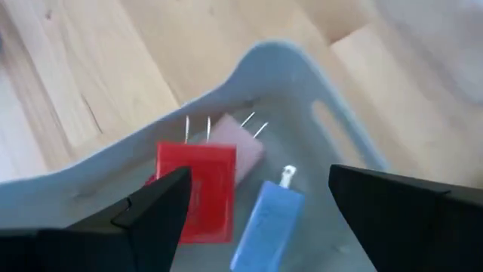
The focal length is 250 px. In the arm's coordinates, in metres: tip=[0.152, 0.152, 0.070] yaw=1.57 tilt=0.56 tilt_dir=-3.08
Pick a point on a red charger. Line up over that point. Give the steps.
Red charger: pixel (210, 159)
Where the gripper would land: (258, 180)
Error right in the picture ≈ -0.027 m
Error up in the picture ≈ 0.010 m
Picture right, in the arm's axes = (cos(yaw), sin(yaw)) = (cos(1.57), sin(1.57)) = (0.001, 1.000)
Picture up, in the arm's axes = (-sin(yaw), cos(yaw)) = (-1.000, 0.001)
Move = error right · picture right + error up · picture up = -0.027 · (0.001, 1.000) + 0.010 · (-1.000, 0.001) = (-0.010, -0.027) m
Target = tip + move = (0.152, 0.152) + (-0.010, -0.027) = (0.142, 0.125) m
Length of the move = √((-0.010)² + (-0.027)²) = 0.029 m
Lined up before the move (within 0.02 m)? 0.029 ≥ 0.02, so no
